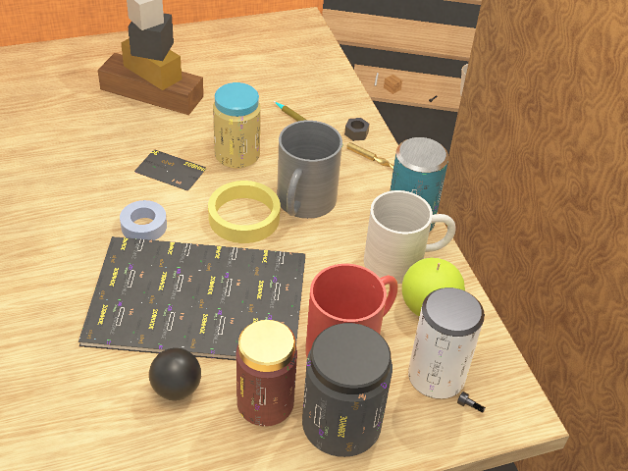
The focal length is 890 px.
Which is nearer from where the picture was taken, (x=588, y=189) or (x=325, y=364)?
(x=325, y=364)

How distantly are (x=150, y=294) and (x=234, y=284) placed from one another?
0.332 feet

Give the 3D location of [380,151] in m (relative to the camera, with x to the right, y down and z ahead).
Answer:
(0.096, -0.122, 1.297)

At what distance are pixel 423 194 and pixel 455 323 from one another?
24.2 cm

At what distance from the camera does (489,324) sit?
1082 millimetres

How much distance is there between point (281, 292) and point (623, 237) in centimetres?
61.1

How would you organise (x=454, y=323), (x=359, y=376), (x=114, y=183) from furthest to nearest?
(x=114, y=183) > (x=454, y=323) > (x=359, y=376)

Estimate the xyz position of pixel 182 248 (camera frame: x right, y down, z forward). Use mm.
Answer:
(-167, 17, 1129)

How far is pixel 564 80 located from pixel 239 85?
1.899ft

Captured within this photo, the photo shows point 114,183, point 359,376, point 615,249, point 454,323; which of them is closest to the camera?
point 359,376

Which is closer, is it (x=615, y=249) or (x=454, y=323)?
(x=454, y=323)

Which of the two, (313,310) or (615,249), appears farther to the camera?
(615,249)

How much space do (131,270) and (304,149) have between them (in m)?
0.287

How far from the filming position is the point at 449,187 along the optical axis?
199.4 cm

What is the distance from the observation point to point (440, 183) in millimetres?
1118

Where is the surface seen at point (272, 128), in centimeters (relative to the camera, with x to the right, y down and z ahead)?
(-6.2, -15.9, 132.1)

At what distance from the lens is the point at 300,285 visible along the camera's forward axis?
43.20 inches

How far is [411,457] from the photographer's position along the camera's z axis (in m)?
0.948

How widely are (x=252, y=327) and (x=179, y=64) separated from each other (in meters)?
0.540

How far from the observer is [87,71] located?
4.575ft

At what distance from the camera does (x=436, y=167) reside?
3.590ft

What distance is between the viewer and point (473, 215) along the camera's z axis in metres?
1.903

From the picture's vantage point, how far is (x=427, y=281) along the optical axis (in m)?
1.038
